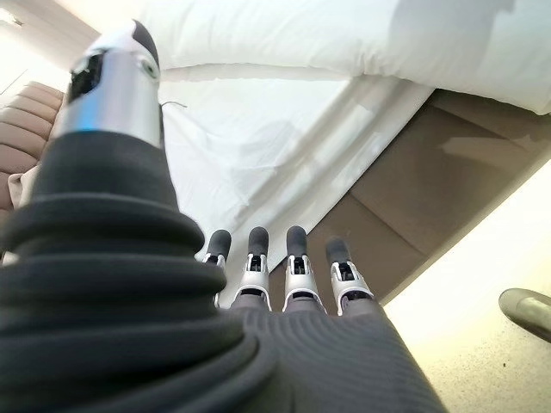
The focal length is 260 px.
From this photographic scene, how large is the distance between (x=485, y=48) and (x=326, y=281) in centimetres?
39.2

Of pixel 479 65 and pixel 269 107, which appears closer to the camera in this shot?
pixel 479 65

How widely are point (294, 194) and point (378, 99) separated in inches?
7.93

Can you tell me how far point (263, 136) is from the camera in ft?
1.55

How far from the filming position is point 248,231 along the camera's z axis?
0.49m

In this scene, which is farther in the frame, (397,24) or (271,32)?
(271,32)

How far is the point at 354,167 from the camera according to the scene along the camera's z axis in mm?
461

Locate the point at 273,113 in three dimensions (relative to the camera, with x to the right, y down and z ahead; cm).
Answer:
(3.9, -17.8, 46.9)

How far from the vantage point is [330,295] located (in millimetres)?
469

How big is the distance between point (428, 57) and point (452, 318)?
46.4cm

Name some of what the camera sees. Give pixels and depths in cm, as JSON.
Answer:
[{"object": "sheet", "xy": [259, 146], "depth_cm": 47.2}]

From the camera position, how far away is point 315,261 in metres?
0.50

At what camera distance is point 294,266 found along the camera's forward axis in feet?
0.47

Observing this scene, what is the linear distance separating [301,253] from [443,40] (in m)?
0.32

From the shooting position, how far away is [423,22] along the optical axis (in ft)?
0.96

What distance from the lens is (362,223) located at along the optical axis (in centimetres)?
46.3

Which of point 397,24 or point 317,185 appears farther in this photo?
point 317,185

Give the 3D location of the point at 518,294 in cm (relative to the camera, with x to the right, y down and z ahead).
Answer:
(45.8, 14.6, 42.8)
